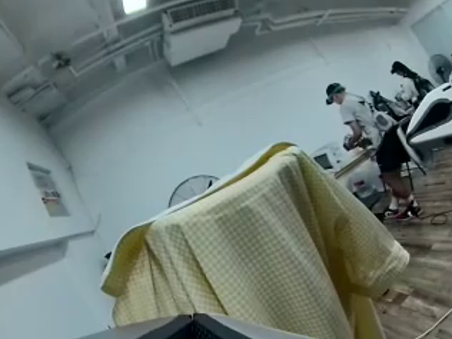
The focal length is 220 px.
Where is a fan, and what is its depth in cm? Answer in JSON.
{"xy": [196, 183], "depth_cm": 251.6}
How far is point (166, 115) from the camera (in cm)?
283.9
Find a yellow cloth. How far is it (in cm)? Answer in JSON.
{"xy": [262, 245], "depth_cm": 24.2}
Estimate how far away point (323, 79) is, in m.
3.175
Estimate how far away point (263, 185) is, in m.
0.260
